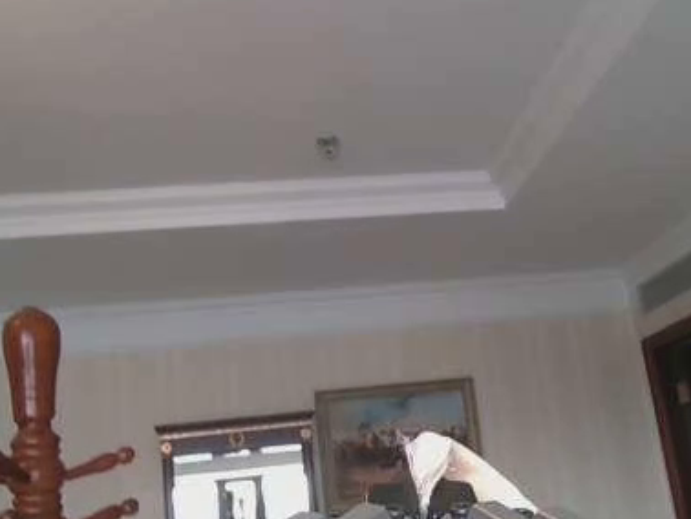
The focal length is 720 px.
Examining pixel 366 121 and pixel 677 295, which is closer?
pixel 366 121

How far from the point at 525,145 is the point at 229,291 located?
1.63 metres

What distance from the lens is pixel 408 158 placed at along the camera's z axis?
8.786 ft

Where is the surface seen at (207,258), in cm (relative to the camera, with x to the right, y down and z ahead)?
(-58.0, 0.1, 308.7)

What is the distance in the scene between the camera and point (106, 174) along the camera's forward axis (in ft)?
8.41

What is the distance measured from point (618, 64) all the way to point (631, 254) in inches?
74.36

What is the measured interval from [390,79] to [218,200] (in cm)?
88.3

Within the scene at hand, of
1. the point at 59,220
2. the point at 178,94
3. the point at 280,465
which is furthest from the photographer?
the point at 280,465

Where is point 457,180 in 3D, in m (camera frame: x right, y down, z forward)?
(0.442, -0.308, 2.850)

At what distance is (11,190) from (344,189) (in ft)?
3.88

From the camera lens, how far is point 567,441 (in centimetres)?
356.0

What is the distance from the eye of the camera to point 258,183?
2.74m

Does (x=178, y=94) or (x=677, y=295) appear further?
(x=677, y=295)

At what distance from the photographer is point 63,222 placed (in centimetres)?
267.2

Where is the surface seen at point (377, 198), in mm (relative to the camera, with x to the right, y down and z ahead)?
(126, -233, 2823)

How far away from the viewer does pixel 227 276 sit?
3310 millimetres

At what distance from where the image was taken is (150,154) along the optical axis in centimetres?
246.0

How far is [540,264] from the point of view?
3.64 meters

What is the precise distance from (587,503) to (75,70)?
9.752 ft

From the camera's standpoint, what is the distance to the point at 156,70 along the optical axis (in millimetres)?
2037

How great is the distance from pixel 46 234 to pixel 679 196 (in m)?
2.50

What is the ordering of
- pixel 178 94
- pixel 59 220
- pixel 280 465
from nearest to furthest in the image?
pixel 178 94 → pixel 59 220 → pixel 280 465

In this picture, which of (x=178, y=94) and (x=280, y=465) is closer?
(x=178, y=94)
